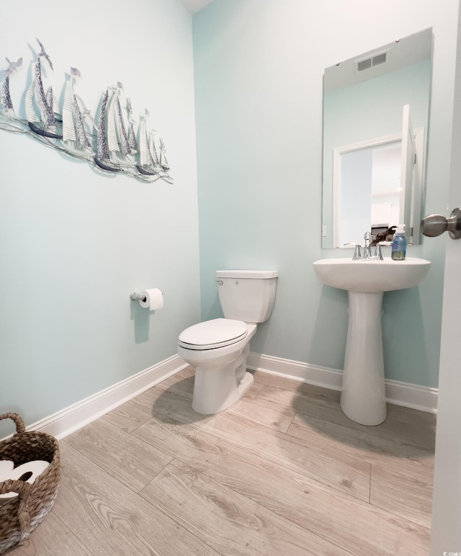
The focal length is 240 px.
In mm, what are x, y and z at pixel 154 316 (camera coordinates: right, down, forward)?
(-494, 251, 1544)

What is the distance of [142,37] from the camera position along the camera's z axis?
141 centimetres

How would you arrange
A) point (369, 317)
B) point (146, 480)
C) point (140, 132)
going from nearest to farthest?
point (146, 480), point (369, 317), point (140, 132)

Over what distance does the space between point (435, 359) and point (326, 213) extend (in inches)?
36.4

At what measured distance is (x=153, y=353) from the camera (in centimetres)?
155

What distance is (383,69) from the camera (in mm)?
1194

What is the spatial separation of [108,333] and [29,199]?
0.72 m

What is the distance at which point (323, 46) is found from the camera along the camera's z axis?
131 centimetres

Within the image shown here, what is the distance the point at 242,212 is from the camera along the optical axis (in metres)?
1.66

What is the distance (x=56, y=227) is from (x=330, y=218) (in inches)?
55.2

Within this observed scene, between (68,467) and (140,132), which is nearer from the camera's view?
(68,467)

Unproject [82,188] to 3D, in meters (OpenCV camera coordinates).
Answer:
(-0.72, -0.44, 1.16)

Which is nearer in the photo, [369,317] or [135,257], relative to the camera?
[369,317]

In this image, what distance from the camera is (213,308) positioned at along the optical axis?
187 cm

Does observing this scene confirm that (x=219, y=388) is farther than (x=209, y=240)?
No

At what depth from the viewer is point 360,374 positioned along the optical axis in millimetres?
1127

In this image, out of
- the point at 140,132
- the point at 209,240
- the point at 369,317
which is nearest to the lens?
the point at 369,317

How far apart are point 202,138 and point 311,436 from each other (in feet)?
6.56

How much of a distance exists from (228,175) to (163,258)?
75cm

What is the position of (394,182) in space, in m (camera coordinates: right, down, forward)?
(0.83, -0.48, 1.20)

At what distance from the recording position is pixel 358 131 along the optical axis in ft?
4.20

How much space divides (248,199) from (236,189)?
0.40 feet

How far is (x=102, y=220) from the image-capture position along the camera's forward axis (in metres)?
1.24
